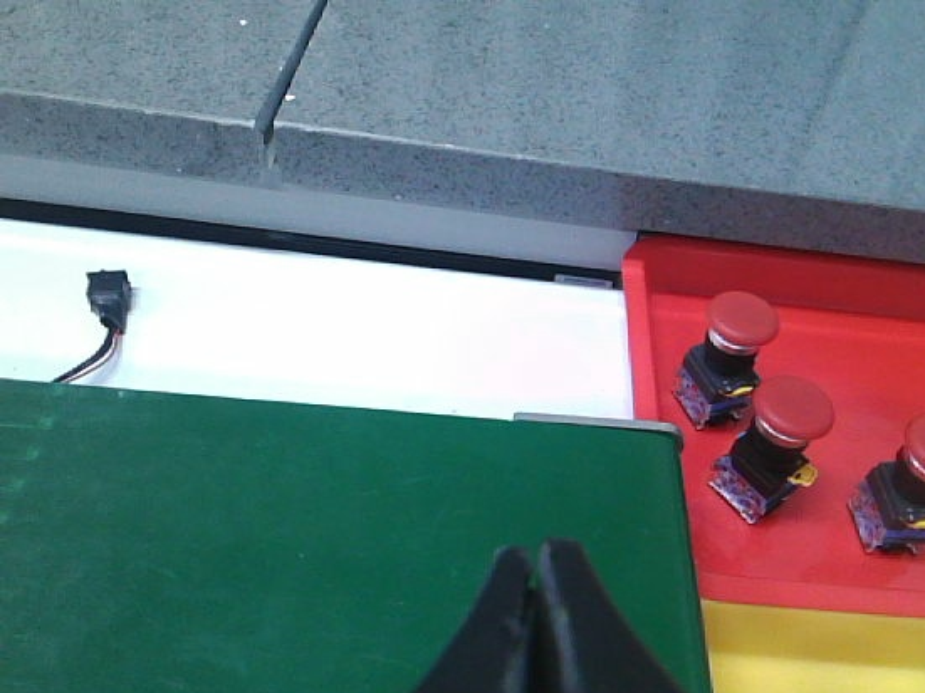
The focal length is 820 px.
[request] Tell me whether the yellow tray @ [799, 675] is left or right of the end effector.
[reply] Relative to my fingers, the yellow tray @ [799, 675] is on my right.
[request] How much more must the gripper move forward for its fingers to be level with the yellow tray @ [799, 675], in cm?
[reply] The approach-axis offset between the TCP and the yellow tray @ [799, 675] is 21 cm.
